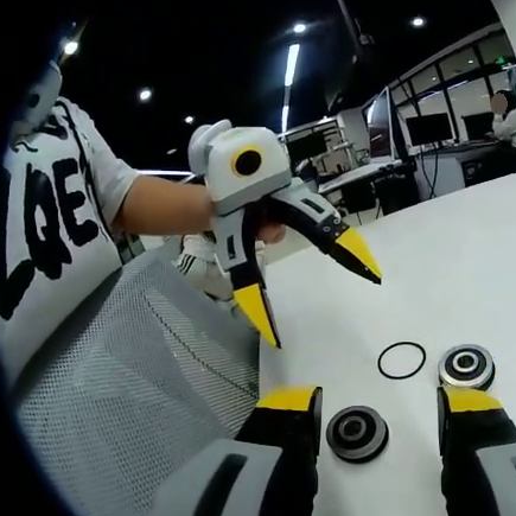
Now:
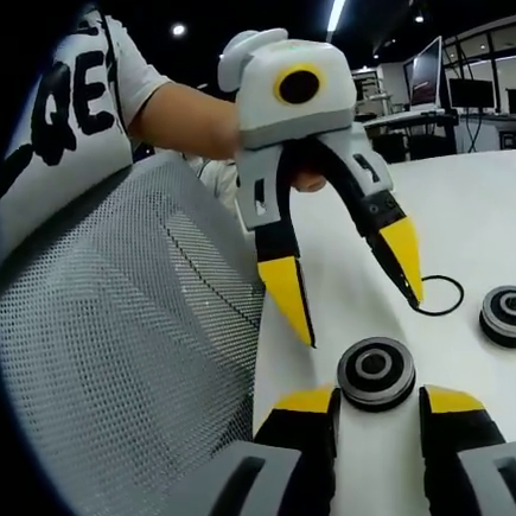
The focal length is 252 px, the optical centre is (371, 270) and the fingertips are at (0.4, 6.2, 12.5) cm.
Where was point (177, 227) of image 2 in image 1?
[173, 320]
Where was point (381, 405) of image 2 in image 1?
[364, 457]
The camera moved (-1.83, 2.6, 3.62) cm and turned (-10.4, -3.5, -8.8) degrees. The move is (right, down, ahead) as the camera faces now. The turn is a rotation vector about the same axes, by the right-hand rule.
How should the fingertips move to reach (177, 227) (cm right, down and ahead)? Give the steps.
Match in image 1: (173, 320)
Lens distortion: too large to triangulate
Depth: about 18.4 cm
Right of the camera: about -18.3 cm
Down from the camera: about -4.1 cm
Offset = (right, down, depth) - fingertips = (-18.3, -4.1, 18.4) - (0.4, 6.2, 12.5) = (-18.7, -10.3, 5.9) cm
Is that point where the fingertips would close? no
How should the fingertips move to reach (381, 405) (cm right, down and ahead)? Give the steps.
Match in image 1: (364, 457)
Lens distortion: too large to triangulate
Depth: about 11.8 cm
Right of the camera: about 0.5 cm
Down from the camera: about 7.0 cm
Offset = (right, down, depth) - fingertips = (0.5, 7.0, 11.8) - (0.4, 6.2, 12.5) = (0.1, 0.8, -0.7) cm
Is that point where the fingertips would close? yes
